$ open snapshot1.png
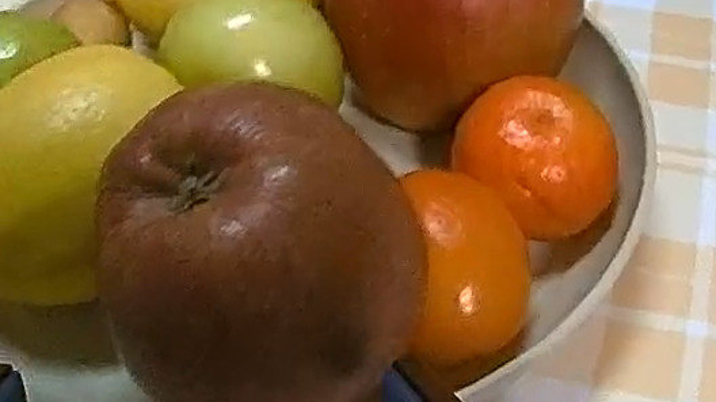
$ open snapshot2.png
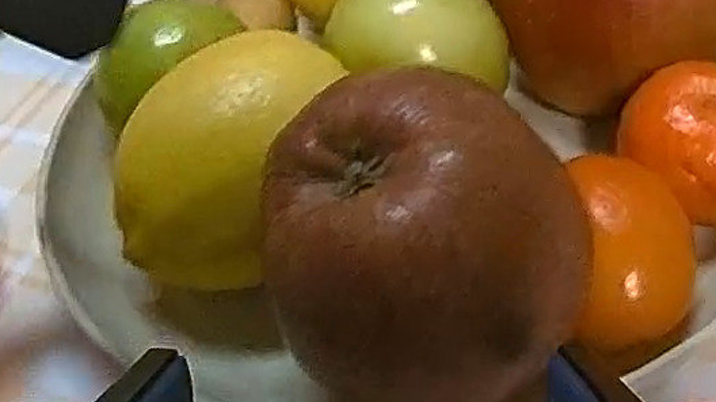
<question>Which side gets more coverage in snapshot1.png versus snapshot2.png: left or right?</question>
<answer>right</answer>
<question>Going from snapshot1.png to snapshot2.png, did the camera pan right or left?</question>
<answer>left</answer>
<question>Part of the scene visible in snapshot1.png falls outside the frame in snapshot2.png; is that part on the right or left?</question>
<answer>right</answer>
